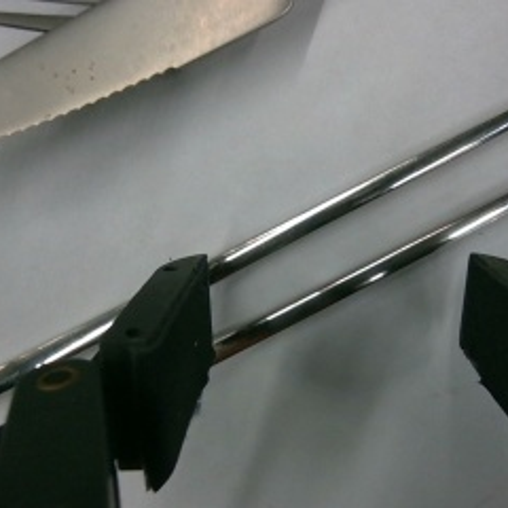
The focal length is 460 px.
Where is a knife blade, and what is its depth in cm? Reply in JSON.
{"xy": [149, 37], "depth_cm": 9.2}
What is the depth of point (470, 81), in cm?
11.0
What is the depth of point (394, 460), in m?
0.120
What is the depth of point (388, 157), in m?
0.112
